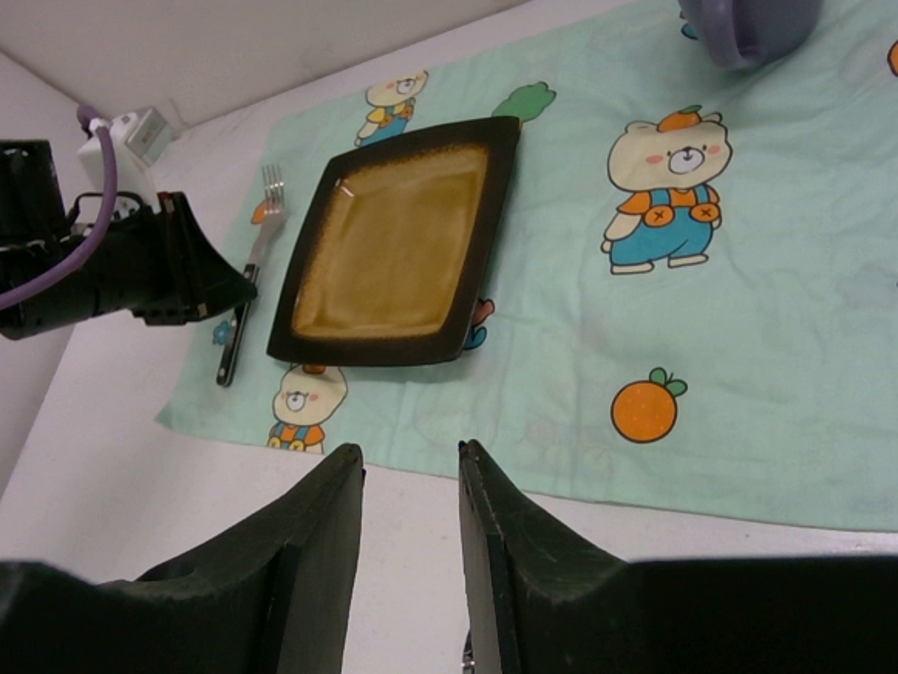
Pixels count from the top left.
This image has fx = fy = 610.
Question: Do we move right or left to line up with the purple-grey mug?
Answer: Right.

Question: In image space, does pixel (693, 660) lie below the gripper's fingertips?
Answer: Yes.

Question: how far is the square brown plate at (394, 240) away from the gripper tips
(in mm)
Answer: 352 mm.

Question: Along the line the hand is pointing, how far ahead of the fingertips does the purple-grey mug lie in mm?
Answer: 271 mm.

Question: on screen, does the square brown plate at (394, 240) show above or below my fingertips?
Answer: Above.

